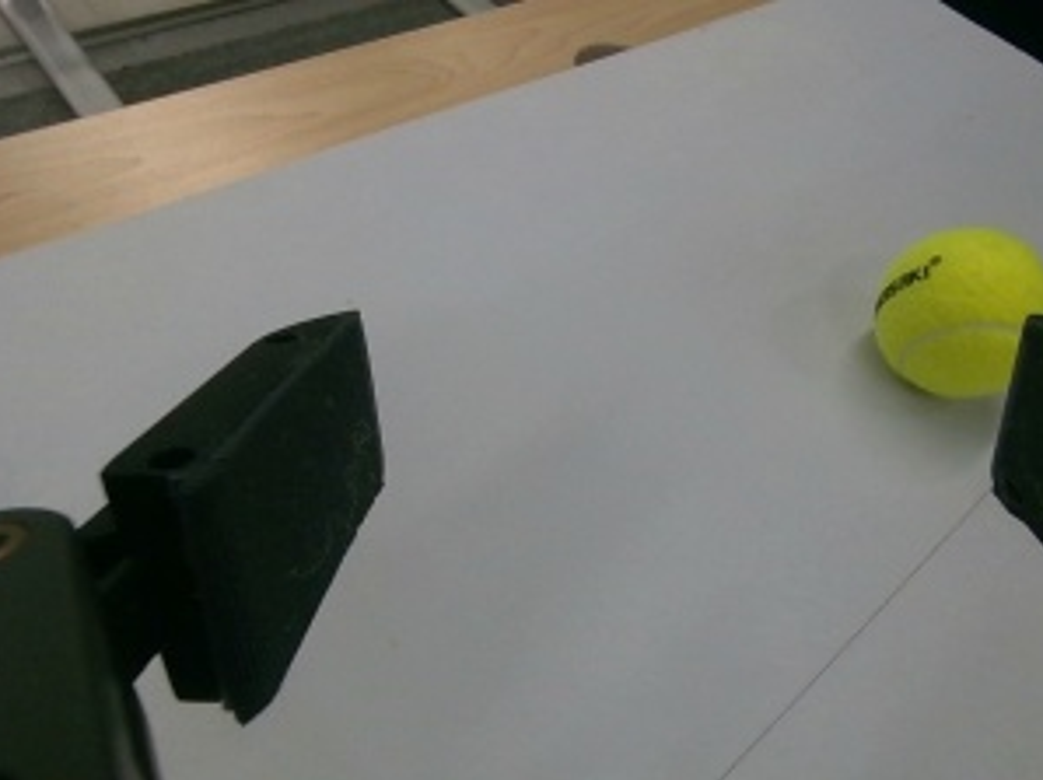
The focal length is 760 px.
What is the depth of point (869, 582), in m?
0.258
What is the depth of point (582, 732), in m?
0.213
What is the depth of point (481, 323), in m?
0.295
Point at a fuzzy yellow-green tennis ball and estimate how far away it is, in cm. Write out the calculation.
Position in the image: (967, 281)
Edges: (911, 383), (1007, 232)
Apparent size = √((1007 − 911)² + (383 − 232)²) = 179 px
True size ≈ 6.4 cm
Depth = focal length × true size / apparent size = 760 × 6.4 / 179 = 27.2 cm
